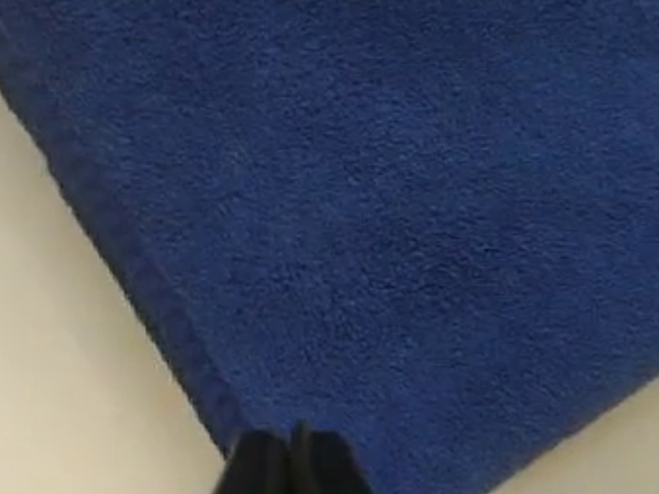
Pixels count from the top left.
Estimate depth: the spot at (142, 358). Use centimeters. 19.7 cm or so.
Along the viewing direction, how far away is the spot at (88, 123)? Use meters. The camera is 0.181 m from the spot at (88, 123).
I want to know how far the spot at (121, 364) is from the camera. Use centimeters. The depth is 19.5 cm.
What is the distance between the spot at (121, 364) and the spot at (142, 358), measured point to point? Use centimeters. Approximately 0.5 cm.
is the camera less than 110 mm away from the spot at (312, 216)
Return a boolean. False
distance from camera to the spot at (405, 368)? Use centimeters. The spot at (405, 368) sits about 20.1 cm away.
